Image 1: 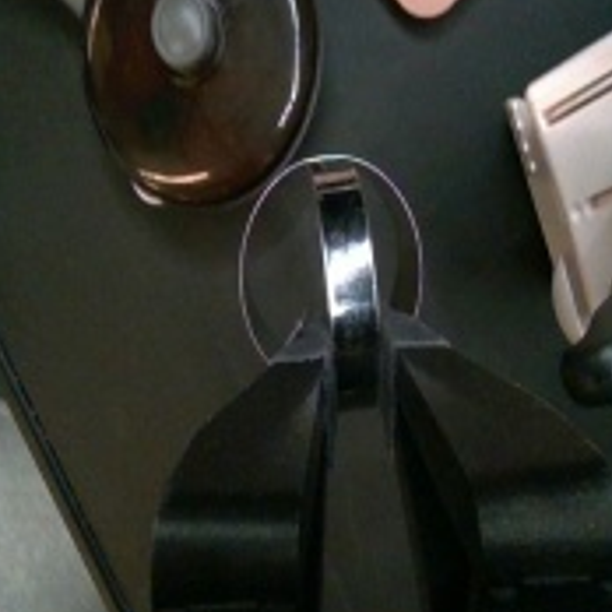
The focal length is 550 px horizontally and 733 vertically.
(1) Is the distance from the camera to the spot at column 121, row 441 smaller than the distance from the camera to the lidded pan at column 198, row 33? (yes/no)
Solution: No
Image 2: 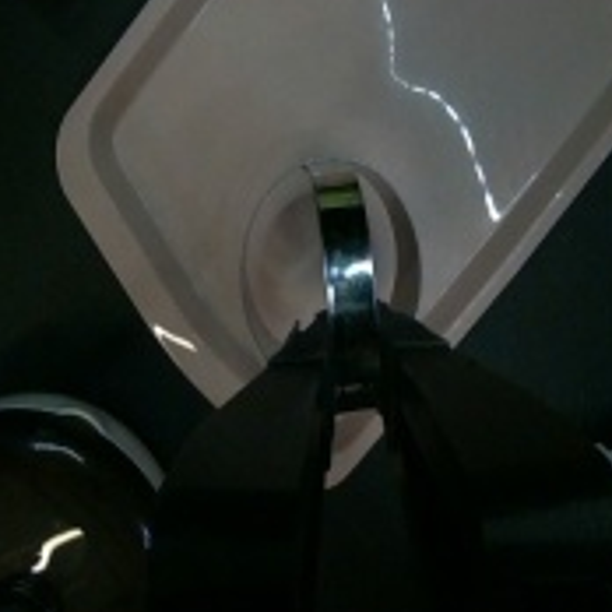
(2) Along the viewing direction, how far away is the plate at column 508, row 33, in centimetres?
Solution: 21.4 centimeters
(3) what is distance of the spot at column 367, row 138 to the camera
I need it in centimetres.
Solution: 21.4 centimeters
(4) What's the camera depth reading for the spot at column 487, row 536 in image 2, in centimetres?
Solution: 7.1 centimeters
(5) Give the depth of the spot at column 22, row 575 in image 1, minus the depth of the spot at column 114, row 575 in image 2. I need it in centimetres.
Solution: 28.4 centimeters
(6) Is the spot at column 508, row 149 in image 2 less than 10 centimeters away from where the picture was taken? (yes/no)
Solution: No
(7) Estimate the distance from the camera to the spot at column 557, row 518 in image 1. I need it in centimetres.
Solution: 7.1 centimeters
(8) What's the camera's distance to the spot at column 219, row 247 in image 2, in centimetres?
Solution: 21.3 centimeters
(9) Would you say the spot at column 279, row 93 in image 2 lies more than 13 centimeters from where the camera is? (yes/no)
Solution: Yes
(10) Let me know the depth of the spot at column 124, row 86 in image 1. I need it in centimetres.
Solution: 25.6 centimeters
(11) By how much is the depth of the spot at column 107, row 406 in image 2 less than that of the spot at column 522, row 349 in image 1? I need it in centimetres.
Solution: 5.8 centimeters
